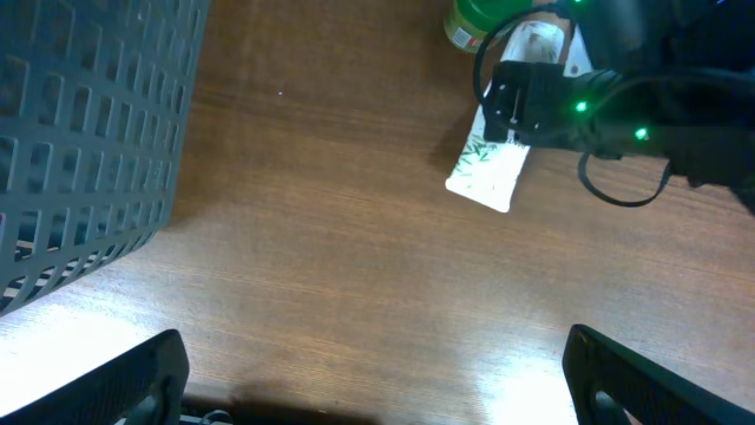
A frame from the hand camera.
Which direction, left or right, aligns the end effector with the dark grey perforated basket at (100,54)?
Left.

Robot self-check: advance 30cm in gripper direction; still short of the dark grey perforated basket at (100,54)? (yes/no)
No.

